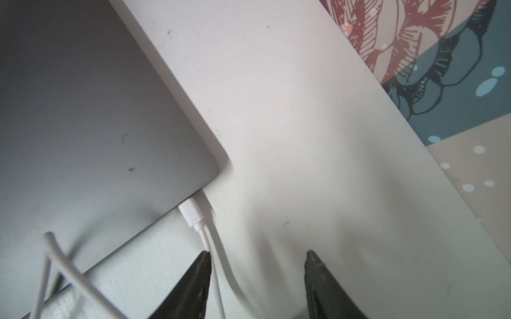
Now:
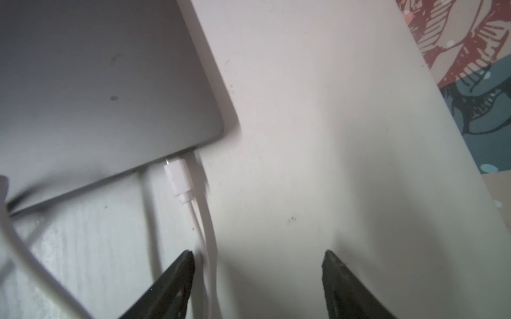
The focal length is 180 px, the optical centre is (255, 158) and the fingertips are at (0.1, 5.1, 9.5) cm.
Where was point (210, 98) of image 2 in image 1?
[203, 147]
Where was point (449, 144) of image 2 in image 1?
[397, 129]
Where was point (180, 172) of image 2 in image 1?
[191, 208]
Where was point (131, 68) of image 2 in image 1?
[138, 142]
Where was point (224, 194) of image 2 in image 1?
[230, 218]
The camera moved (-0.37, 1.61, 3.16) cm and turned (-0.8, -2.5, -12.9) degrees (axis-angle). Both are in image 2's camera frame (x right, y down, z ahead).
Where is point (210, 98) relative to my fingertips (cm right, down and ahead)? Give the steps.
Match in image 1: (203, 147)
Lens distortion: small
Without the rotation = (203, 147) rotated by (0.8, 2.5, 12.9) degrees = (215, 134)
Parallax in y = 134 - 98 = 36 px
Pixels from centre = 134 - 158 = -24 px
Depth = (focal length * move down - pixels from centre * move ahead) / parallax = (180 * 1.61 - (-24) * 3.16) / 36 = (289.8 - (-75.84)) / 36 = 365.64 / 36 = 10.2 cm
Right of the camera ~ -2.5 cm
Down from the camera ~ -3.2 cm
From the fingertips = (right, down, depth) - fingertips = (-2.5, -3.2, 10.2) - (0.1, 5.1, 9.5) = (-2.6, -8.3, 0.7) cm
If I closed now, would that point be between the fingertips? no
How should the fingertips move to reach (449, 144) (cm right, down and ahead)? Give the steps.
Match in image 1: (397, 129)
Lens distortion: small
Without the rotation = (397, 129) rotated by (0.8, 2.5, 12.9) degrees = (414, 160)
Parallax in x = 414 - 449 = -35 px
Pixels from centre = 414 - 255 = 159 px
Depth = (focal length * move right - pixels from centre * move ahead) / parallax = (180 * (-0.37) - 159 * 3.16) / (-35) = (-66.6 - 502.44) / (-35) = -569.04 / (-35) = 16.3 cm
Right of the camera = (x - centre x) * depth / focal length = (449 - 255) * 16.3 / 180 = 17.6 cm
Down from the camera = (y - centre y) * depth / focal length = (144 - 158) * 16.3 / 180 = -1.3 cm
From the fingertips = (right, down, depth) - fingertips = (17.6, -1.3, 16.3) - (0.1, 5.1, 9.5) = (17.5, -6.4, 6.8) cm
If I closed now, would that point be between the fingertips? no
